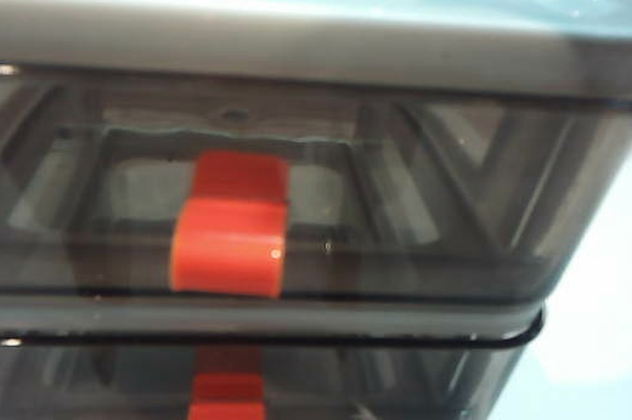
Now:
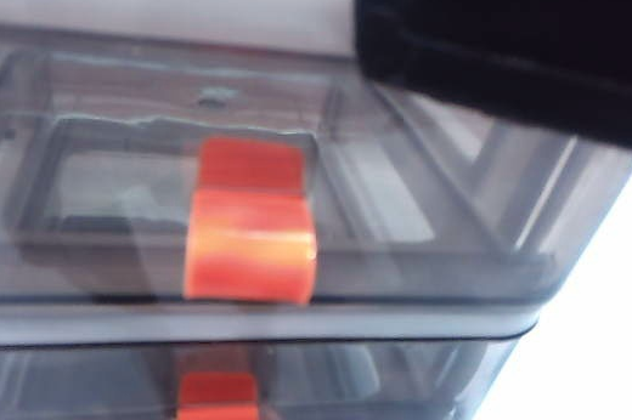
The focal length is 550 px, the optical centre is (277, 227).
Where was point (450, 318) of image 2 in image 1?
[432, 309]
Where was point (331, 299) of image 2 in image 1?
[320, 290]
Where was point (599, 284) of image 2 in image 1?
out of view
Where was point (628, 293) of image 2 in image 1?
out of view
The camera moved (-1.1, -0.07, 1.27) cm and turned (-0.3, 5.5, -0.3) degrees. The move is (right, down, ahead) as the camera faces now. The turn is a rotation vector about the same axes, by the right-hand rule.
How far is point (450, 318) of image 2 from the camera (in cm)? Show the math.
Match in image 1: (432, 309)
Lens distortion: small
Corrected for the turn = (432, 309) rotated by (0.3, -5.5, 0.3) degrees = (376, 305)
Parallax in x = 376 - 450 = -74 px
Pixels from centre = 376 - 277 = 99 px
Depth = (focal length * move right - pixels from centre * move ahead) / parallax = (550 * (-1.1) - 99 * 1.27) / (-74) = (-605 - 125.73) / (-74) = -730.73 / (-74) = 9.9 cm
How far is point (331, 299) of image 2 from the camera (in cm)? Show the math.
Match in image 1: (320, 290)
Lens distortion: small
Corrected for the turn = (320, 290) rotated by (0.3, -5.5, 0.3) degrees = (267, 287)
Parallax in x = 267 - 331 = -64 px
Pixels from centre = 267 - 277 = -10 px
Depth = (focal length * move right - pixels from centre * move ahead) / parallax = (550 * (-1.1) - (-10) * 1.27) / (-64) = (-605 - (-12.7)) / (-64) = -592.3 / (-64) = 9.3 cm
